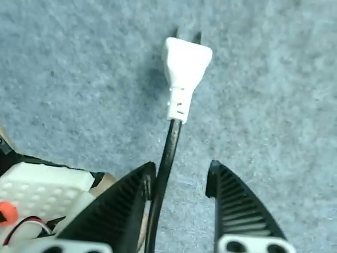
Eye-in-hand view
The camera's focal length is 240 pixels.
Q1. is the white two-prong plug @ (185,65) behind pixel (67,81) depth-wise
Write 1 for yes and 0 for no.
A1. 0

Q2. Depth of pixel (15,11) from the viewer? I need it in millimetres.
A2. ~121 millimetres

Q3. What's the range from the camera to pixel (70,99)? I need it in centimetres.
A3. ~14.1 centimetres

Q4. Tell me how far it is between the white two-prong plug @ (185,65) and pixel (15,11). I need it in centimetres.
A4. ~9.2 centimetres

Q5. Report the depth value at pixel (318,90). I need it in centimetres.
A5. ~13.2 centimetres

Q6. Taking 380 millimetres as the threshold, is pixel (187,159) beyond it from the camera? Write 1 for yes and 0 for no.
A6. 0

